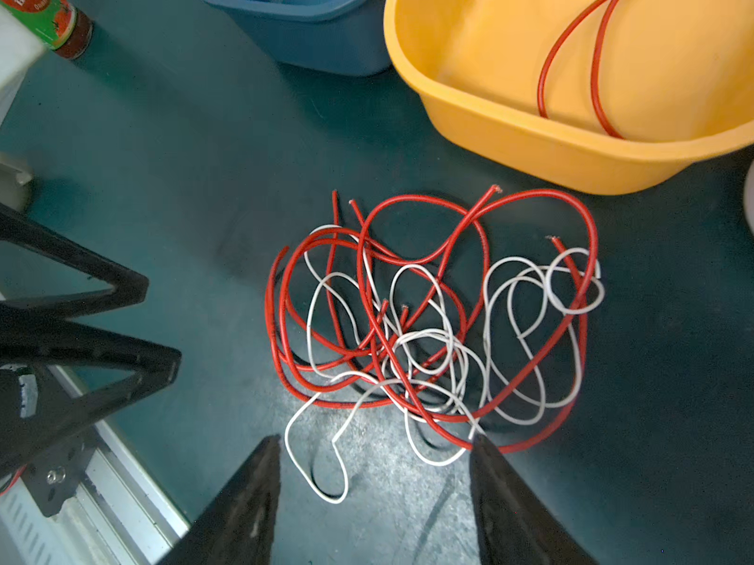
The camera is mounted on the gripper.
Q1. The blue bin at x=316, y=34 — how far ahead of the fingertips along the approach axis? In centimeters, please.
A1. 17.1 centimetres

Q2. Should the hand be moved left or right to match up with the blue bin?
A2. left

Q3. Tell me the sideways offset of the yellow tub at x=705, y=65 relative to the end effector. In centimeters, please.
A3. right 17.4 centimetres

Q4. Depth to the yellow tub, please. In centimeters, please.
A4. 16.3 centimetres

